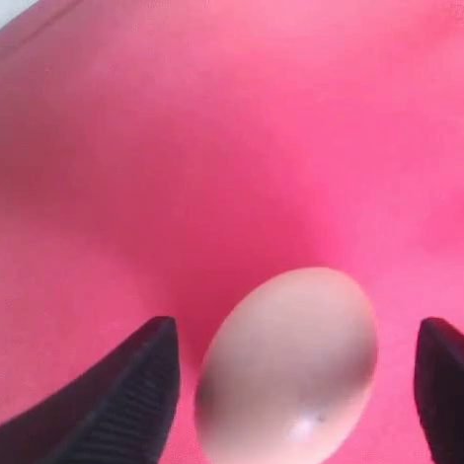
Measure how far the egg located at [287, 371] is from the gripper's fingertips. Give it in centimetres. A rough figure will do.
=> ~1cm
